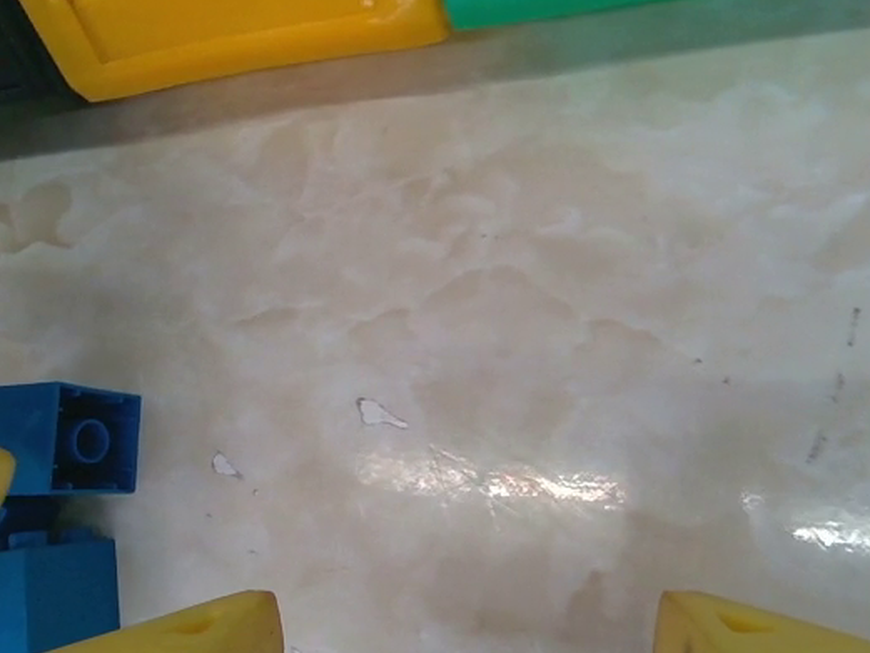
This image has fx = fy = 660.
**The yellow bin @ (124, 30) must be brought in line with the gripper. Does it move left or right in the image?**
right

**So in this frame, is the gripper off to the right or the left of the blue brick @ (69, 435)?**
right

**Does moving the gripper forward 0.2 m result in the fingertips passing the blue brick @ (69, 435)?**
Yep.

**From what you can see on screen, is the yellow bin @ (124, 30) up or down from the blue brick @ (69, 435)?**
up

